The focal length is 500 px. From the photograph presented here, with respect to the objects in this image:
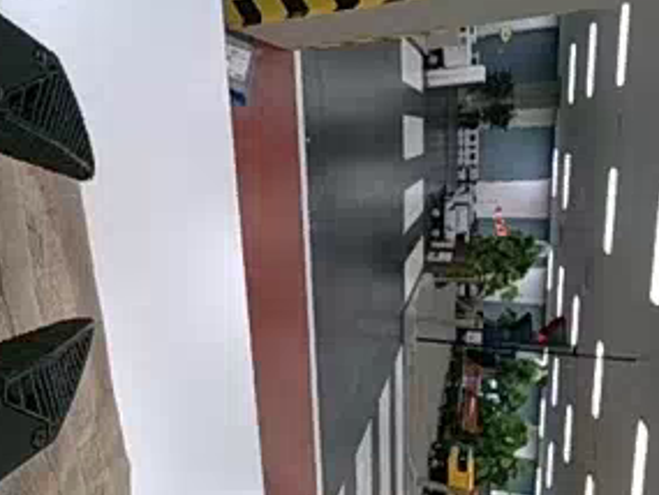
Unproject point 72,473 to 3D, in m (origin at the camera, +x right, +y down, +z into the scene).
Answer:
(-0.126, 0.111, 0.232)

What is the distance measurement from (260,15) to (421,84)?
20.972ft

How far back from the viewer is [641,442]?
6109mm

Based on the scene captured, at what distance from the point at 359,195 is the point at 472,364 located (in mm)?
10257

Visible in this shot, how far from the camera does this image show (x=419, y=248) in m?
8.08

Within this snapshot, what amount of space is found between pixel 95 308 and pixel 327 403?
11.620 ft

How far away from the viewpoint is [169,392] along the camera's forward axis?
12.86 inches

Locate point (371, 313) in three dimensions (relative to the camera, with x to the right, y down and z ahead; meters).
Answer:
(0.380, 0.628, 4.858)

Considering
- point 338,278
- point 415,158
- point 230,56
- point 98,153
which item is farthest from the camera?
point 415,158

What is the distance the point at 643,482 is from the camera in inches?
236.50

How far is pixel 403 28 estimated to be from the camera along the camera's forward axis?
7.549 feet

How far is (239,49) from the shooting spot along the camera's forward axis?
1833 millimetres

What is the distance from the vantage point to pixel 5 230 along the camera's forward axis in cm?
19.7

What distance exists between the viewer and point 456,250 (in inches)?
375.64

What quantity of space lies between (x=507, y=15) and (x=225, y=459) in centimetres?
228.8

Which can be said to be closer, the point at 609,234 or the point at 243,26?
the point at 243,26

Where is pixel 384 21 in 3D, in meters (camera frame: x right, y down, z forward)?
(0.227, -0.949, 2.138)

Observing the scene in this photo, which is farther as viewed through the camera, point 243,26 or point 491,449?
point 491,449

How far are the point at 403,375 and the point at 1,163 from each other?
6770 millimetres

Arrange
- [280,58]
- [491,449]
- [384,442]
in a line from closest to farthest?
[280,58], [384,442], [491,449]

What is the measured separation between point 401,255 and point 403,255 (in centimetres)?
26.7

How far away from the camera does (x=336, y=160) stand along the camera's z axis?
12.113 ft
